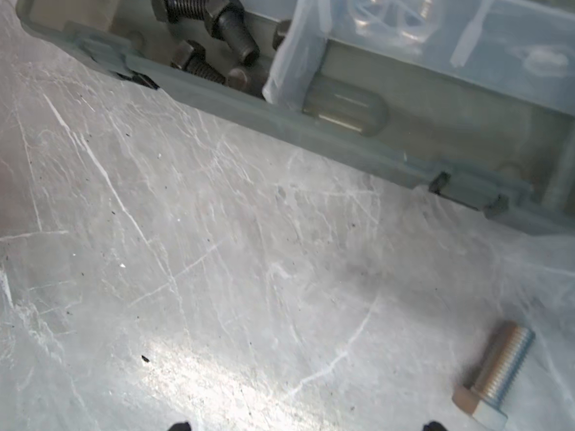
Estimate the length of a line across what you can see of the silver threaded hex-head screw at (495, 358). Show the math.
Real size ≈ 4.8 cm
Edges: (476, 419), (508, 322)
Apparent size = √((508 − 476)² + (419 − 322)²) = 102 px
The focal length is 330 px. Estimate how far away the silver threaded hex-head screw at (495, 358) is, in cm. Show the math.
Distance from the camera = focal length × real size / apparent size = 330 × 4.8 / 102 = 15.5 cm
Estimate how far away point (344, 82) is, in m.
0.191
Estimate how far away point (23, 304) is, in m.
0.223
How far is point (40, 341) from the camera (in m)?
0.220
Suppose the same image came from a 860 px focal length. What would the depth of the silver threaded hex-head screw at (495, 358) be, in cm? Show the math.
Distance from the camera = focal length × real size / apparent size = 860 × 4.8 / 102 = 40.5 cm
